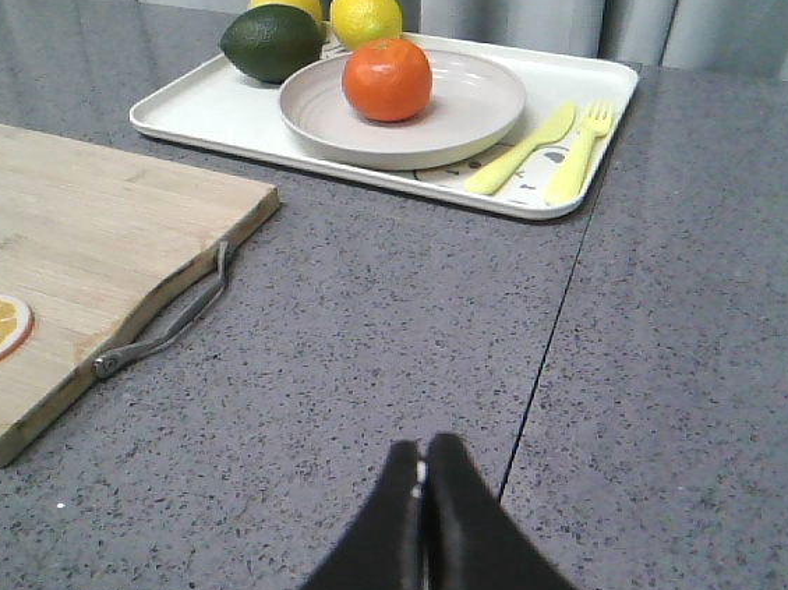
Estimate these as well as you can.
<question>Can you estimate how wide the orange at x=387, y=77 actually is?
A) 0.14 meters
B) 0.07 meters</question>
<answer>B</answer>
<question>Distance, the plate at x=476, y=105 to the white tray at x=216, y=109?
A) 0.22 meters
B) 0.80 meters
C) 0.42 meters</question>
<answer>A</answer>
